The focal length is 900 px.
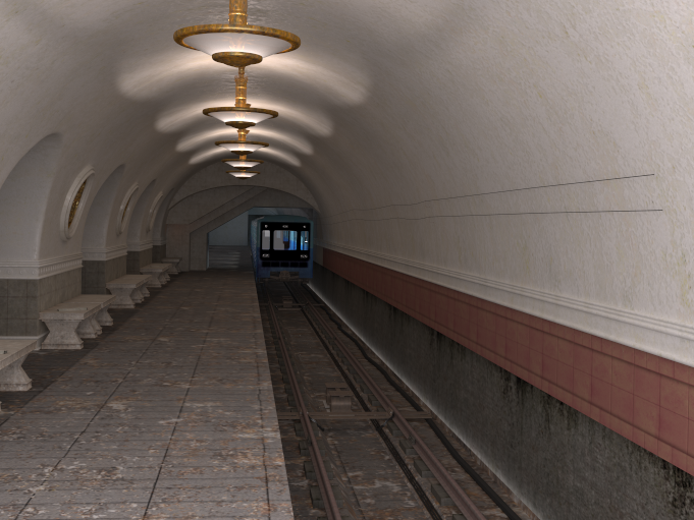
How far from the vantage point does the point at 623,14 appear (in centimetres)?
506

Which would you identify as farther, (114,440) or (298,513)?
(298,513)

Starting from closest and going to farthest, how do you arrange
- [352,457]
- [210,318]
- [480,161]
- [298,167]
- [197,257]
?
[480,161], [352,457], [210,318], [298,167], [197,257]

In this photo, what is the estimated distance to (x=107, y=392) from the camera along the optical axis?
9541mm

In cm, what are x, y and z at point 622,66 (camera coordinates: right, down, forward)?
(168, -118, 547)

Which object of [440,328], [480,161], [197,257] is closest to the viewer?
[480,161]

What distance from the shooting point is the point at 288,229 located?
34503mm

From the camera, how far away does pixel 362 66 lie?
10.5m

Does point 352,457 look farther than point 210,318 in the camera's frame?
No

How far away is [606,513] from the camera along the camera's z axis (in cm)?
721

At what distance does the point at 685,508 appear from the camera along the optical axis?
5.93m

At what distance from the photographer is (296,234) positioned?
113ft

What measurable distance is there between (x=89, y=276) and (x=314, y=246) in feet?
60.6

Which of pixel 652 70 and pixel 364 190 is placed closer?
pixel 652 70

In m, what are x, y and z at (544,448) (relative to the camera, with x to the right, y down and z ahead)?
(1.89, 1.80, 8.69)

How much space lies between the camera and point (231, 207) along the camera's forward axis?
32680 millimetres

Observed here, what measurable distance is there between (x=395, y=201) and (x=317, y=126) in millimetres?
2588

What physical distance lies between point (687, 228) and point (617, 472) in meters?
2.36

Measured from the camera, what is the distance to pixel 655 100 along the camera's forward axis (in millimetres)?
5328

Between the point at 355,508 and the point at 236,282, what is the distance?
711 inches

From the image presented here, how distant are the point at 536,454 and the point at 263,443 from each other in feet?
9.71

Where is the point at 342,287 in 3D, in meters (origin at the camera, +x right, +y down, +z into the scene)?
(-0.12, 0.80, 26.58)

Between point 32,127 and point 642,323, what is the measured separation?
22.2 feet
